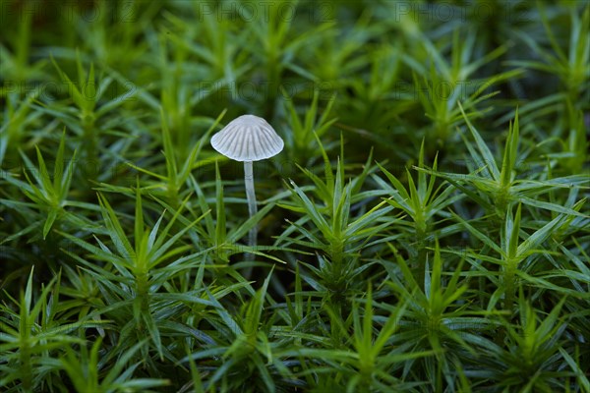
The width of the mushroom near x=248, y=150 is 12 millimeters.
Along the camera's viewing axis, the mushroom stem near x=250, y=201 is 178 millimeters out.
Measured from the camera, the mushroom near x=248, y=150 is 175 millimeters away.
